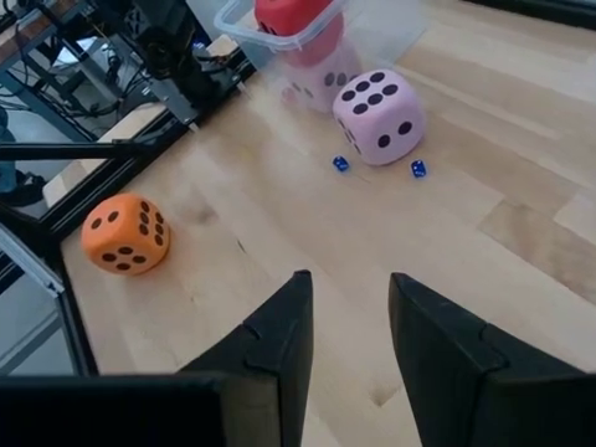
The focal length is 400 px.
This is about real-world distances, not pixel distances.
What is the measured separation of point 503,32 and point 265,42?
315 millimetres

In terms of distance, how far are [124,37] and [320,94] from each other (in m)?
0.297

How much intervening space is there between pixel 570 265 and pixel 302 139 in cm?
36.0

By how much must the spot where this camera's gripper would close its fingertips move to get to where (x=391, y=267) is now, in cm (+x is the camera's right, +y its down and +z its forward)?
(8.1, 2.7, 30.1)

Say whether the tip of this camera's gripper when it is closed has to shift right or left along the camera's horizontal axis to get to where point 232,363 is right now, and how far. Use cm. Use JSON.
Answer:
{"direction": "left", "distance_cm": 2.5}

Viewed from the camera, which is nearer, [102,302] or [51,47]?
[102,302]

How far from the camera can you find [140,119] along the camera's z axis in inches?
30.63

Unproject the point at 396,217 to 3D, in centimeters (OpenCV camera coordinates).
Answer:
(10.9, -0.6, 43.8)

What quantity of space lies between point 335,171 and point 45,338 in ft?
5.797

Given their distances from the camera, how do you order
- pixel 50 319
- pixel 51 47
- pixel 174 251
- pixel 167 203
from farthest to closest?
pixel 51 47 > pixel 50 319 > pixel 167 203 > pixel 174 251

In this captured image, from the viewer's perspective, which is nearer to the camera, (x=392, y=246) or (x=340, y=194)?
(x=392, y=246)

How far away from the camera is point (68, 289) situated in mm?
612

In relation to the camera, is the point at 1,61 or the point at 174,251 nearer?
the point at 174,251

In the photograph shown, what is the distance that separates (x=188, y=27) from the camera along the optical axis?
61.2cm

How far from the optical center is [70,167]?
814mm

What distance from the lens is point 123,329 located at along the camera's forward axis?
52.4cm

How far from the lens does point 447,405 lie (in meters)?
0.071

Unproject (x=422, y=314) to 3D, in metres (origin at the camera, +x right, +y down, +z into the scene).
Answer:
(0.025, 0.018, 0.079)

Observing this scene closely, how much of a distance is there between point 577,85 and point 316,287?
0.366 m

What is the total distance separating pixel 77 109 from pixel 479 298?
281.7 centimetres

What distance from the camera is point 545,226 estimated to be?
364mm

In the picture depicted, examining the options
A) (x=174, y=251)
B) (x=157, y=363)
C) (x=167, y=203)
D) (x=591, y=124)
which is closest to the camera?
(x=591, y=124)

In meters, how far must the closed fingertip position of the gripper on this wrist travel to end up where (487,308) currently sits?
0.292

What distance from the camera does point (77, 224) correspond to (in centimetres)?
68.6

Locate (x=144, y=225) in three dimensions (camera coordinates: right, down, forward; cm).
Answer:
(-19.6, 0.2, 52.6)

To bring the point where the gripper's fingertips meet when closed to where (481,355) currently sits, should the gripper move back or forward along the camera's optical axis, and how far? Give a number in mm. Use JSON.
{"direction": "back", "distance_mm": 47}

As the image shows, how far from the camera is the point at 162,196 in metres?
0.634
